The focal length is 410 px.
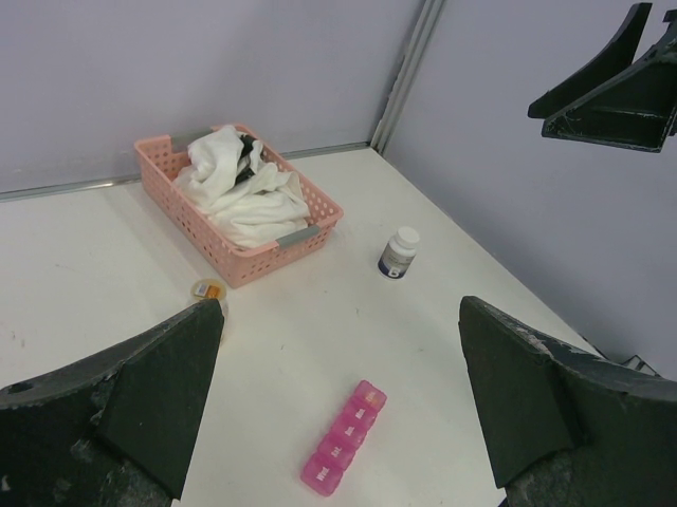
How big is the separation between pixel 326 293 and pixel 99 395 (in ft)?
1.872

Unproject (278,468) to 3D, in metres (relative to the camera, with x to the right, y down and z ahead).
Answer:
(-0.072, 0.235, 0.446)

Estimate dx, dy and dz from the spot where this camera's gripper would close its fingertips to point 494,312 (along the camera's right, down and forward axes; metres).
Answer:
(0.047, -0.002, -0.027)

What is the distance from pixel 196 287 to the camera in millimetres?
466

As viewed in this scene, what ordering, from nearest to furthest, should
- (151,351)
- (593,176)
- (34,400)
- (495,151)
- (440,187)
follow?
(34,400) → (151,351) → (593,176) → (495,151) → (440,187)

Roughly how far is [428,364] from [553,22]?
61.9cm

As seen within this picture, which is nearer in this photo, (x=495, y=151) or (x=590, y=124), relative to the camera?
(x=590, y=124)

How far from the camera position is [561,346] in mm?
96

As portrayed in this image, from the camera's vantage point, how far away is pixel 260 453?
45.1 centimetres

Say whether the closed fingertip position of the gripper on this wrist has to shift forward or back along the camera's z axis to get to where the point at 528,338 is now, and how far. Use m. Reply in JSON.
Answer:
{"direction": "back", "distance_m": 0.049}

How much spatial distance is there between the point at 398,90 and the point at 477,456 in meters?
0.782

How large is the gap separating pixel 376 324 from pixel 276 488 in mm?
269

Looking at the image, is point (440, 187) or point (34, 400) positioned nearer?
point (34, 400)

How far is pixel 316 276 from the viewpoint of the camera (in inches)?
26.14

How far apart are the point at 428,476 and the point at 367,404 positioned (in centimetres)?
11.0

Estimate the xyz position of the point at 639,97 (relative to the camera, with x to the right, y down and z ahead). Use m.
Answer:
(0.206, -0.109, 0.286)

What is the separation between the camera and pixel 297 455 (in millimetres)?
460

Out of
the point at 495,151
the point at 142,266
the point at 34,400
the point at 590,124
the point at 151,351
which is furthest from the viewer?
the point at 495,151

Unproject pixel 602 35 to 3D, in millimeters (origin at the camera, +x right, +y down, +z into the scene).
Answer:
(415, -351, 658)

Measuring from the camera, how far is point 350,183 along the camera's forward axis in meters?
0.882

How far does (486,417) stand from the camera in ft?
0.394

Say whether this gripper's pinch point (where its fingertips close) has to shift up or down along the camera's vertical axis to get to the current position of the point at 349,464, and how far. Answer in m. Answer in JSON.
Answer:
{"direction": "down", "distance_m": 0.214}

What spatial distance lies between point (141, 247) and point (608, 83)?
0.589 m

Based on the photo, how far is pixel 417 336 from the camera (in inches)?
25.00

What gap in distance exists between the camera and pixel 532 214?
826 mm

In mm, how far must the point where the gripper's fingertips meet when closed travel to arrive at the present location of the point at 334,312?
478

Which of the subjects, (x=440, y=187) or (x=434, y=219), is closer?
(x=434, y=219)
